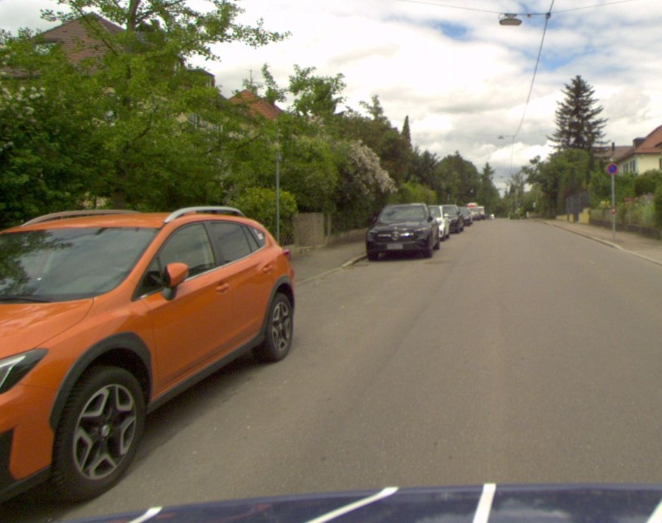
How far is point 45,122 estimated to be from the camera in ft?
25.6

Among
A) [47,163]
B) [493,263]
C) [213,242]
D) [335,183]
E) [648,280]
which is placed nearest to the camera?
[213,242]

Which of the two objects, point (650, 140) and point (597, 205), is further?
point (650, 140)

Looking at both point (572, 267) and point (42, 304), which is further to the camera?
point (572, 267)

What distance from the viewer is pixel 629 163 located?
60382 mm

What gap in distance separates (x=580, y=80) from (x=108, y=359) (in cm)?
7808

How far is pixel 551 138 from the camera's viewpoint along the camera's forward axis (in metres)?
70.8

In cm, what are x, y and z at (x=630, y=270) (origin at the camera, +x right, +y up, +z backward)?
(769, -33, -1305)

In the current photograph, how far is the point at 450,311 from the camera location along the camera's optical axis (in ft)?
28.7

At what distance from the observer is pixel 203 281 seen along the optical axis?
17.0ft

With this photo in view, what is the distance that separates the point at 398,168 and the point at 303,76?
43.2ft

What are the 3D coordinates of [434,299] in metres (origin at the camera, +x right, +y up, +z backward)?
(1.90, -0.69, -9.94)

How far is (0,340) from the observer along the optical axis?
3.81 meters

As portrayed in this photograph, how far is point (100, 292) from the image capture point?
17.9ft

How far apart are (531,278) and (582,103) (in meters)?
67.4

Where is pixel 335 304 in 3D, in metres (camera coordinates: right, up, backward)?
(0.21, -0.74, -10.32)

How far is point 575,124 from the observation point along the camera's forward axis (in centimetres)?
6869

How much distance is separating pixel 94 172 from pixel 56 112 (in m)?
1.53

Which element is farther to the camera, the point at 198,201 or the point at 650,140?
the point at 650,140

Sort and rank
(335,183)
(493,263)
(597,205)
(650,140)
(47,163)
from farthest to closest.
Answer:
(650,140)
(597,205)
(335,183)
(493,263)
(47,163)

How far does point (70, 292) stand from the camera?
18.3 feet

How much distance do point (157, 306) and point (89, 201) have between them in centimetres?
450

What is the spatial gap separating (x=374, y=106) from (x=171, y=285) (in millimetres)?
55393
